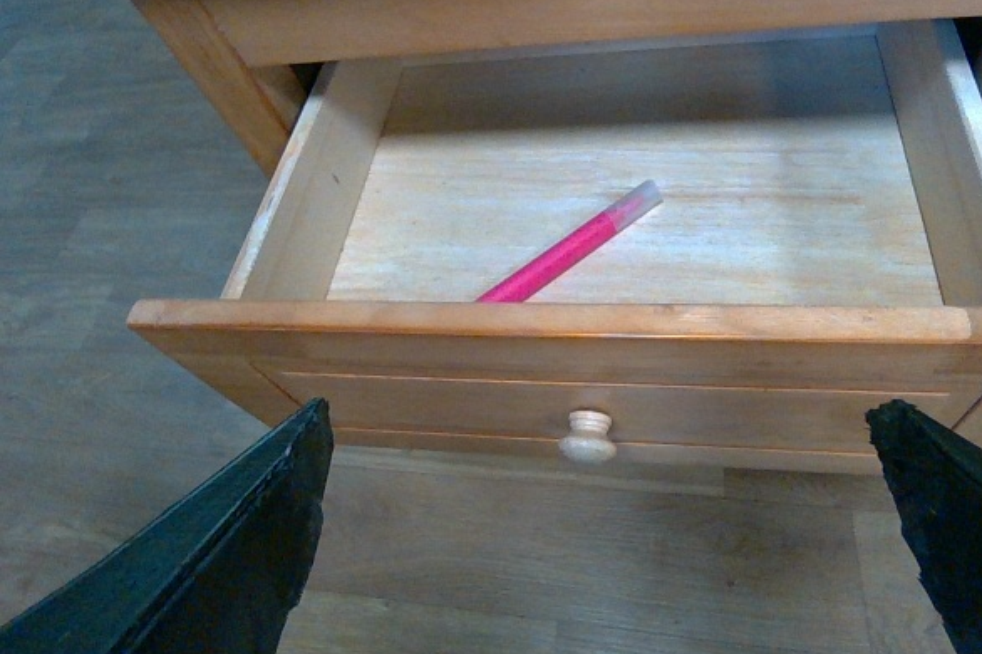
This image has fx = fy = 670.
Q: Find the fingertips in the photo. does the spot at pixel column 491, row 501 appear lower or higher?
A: In the photo, the spot at pixel column 491, row 501 appears lower than the fingertips.
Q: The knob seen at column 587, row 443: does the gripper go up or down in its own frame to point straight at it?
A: The gripper should go down.
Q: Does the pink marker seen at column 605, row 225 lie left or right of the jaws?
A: right
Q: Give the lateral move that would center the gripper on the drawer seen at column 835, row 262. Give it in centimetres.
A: Estimate: 14.9 centimetres to the right.
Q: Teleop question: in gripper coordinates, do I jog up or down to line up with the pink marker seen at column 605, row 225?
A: Shift down.
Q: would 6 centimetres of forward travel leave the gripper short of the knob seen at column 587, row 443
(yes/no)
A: yes
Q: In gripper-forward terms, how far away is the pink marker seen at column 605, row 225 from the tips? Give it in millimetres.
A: 264 millimetres forward.
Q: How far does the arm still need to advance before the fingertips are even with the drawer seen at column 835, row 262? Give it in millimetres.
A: Something like 231 millimetres.
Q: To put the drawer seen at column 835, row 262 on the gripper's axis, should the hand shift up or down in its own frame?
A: You'd move down.
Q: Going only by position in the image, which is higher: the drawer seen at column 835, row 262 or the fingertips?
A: In the image, the drawer seen at column 835, row 262 appears higher than the fingertips.
